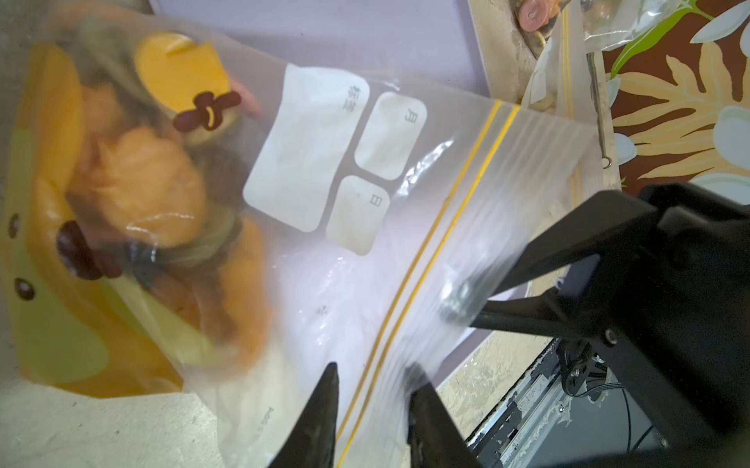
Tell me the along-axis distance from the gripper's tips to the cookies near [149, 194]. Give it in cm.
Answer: 2.1 cm
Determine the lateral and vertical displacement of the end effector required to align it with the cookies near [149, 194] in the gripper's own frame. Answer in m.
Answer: 0.075 m to the left, 0.059 m up
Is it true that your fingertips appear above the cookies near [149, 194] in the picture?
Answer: no
